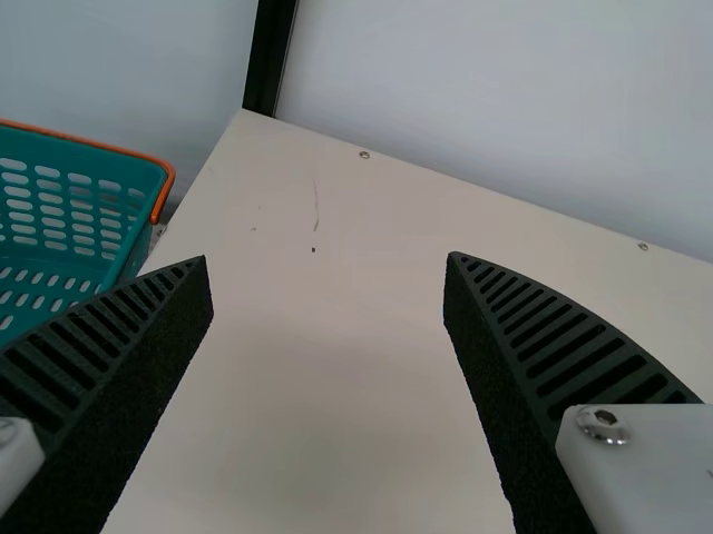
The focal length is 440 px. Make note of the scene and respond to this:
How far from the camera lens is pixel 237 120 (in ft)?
1.73

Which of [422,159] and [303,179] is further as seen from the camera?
[422,159]

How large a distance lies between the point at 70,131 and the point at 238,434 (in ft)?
1.83

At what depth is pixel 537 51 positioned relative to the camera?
0.54 metres

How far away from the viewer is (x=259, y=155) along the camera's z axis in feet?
1.60

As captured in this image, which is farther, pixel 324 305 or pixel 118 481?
pixel 324 305

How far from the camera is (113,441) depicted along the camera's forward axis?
8.5 cm

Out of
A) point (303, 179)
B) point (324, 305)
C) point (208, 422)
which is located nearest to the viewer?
point (208, 422)

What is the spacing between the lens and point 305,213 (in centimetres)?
44.5

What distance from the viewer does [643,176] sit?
0.66m

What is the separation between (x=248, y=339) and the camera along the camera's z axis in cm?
32.2

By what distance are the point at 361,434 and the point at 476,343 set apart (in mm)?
217

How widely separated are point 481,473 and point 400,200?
30.9 centimetres

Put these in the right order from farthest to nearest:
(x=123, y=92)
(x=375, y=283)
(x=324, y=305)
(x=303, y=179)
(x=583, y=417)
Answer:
(x=123, y=92), (x=303, y=179), (x=375, y=283), (x=324, y=305), (x=583, y=417)

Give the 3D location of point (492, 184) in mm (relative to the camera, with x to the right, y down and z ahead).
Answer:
(209, -117, 666)

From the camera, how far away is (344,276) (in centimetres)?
40.1

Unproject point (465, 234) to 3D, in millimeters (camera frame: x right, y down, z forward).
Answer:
(128, -31, 515)

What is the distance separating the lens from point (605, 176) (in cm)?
66.0

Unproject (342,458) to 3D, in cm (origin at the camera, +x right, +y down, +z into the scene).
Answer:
(-0.9, 13.0, 28.4)

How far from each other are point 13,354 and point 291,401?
0.23m

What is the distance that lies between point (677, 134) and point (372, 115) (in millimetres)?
435

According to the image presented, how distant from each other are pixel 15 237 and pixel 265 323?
416 millimetres

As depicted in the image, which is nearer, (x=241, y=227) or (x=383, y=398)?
(x=383, y=398)
